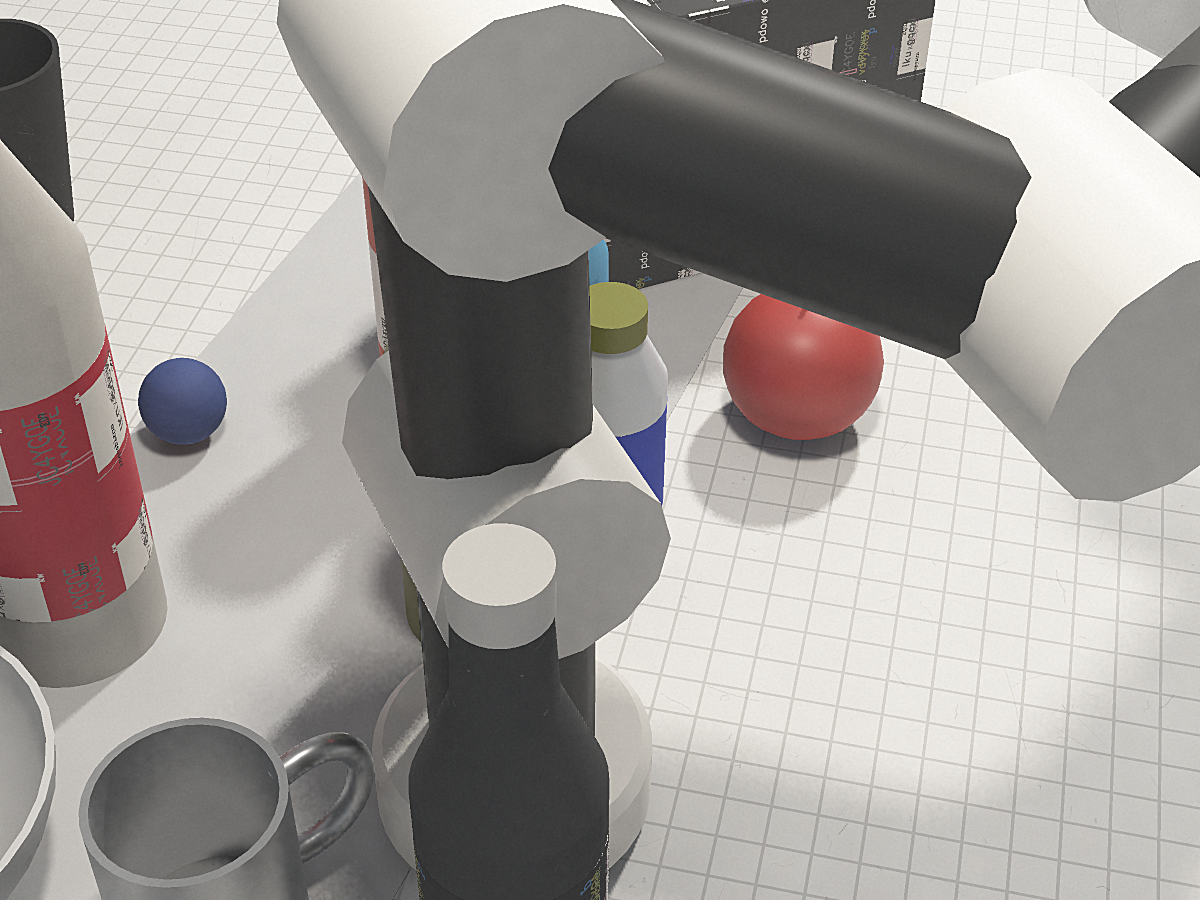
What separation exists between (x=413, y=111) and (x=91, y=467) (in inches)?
11.76

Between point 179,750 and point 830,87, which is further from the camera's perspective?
point 179,750

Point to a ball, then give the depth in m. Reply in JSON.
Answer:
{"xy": [182, 401], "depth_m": 0.836}

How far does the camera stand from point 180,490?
0.841 metres

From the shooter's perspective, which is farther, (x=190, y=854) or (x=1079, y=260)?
(x=190, y=854)

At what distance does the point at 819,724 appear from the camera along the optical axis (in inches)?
29.39

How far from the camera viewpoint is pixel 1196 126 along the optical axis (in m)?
0.495

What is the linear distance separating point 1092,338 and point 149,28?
83.0 cm

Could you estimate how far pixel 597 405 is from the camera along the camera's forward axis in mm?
753

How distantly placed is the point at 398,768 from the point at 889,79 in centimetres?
44.2

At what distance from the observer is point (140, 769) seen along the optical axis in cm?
64.4

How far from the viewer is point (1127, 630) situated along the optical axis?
78.4 cm

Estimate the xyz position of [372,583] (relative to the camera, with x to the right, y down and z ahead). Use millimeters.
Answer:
(-98, 57, 800)

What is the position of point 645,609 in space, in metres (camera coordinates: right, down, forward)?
(0.019, 0.068, 0.791)

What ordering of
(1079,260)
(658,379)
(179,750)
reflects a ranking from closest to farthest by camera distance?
(1079,260)
(179,750)
(658,379)

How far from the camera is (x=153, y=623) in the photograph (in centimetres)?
77.0

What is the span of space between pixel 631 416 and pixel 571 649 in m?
0.169

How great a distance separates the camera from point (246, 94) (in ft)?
3.552
